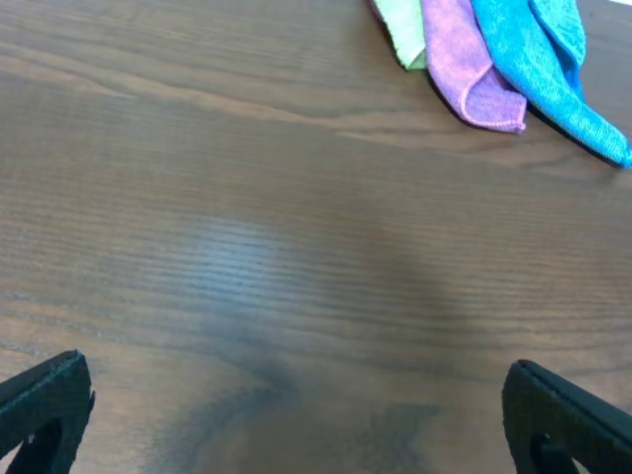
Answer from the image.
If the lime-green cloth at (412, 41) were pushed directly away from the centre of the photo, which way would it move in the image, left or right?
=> right
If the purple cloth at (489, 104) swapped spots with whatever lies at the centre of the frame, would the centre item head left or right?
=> right
